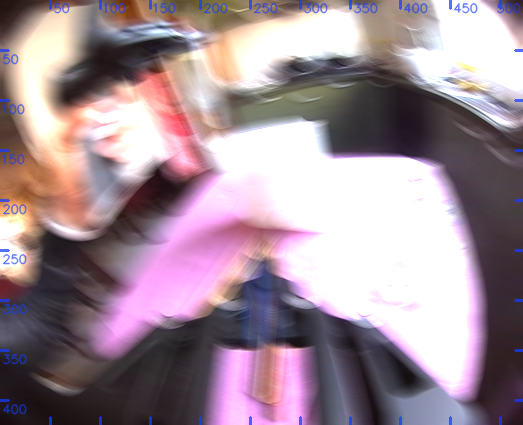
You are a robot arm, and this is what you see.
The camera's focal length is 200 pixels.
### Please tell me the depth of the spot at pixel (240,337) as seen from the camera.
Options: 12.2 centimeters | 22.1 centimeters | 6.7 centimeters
6.7 centimeters

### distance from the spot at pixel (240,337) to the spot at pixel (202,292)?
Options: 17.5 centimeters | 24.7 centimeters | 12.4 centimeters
24.7 centimeters

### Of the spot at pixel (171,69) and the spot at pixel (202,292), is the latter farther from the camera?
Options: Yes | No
No

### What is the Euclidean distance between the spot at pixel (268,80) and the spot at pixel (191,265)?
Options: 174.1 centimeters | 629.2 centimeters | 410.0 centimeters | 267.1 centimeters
174.1 centimeters

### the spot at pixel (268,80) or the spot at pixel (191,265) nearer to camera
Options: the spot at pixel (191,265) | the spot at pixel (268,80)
the spot at pixel (191,265)

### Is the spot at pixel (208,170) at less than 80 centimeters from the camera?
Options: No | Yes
No

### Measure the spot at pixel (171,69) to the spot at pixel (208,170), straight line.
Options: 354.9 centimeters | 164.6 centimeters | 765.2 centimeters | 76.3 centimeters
76.3 centimeters

